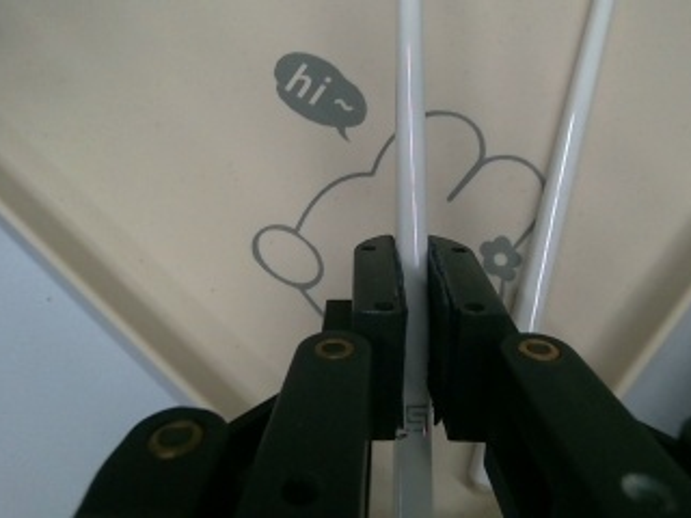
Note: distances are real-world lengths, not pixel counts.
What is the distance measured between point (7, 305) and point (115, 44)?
0.085 meters

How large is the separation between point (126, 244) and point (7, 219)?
30 millimetres

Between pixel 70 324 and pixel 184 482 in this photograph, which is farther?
pixel 70 324

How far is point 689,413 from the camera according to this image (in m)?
0.120

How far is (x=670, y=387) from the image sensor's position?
121 millimetres

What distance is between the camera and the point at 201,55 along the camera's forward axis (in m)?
0.146

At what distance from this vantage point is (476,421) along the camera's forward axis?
0.077m

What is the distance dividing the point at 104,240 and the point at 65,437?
55mm

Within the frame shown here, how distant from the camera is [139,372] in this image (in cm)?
13.3

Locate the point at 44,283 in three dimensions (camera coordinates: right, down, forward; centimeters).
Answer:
(-8.7, 0.7, 13.9)

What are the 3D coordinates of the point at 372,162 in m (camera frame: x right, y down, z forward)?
(0.008, -0.028, 0.136)

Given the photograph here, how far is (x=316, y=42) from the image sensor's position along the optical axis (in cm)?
14.4

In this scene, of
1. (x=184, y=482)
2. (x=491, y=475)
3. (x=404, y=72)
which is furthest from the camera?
(x=404, y=72)

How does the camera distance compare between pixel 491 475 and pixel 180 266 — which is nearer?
pixel 491 475

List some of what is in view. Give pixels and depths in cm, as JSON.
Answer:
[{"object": "tray", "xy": [128, 130], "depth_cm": 14.3}]

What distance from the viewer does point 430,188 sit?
13.3cm

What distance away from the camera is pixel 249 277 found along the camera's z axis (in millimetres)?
133

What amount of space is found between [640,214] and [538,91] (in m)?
0.046
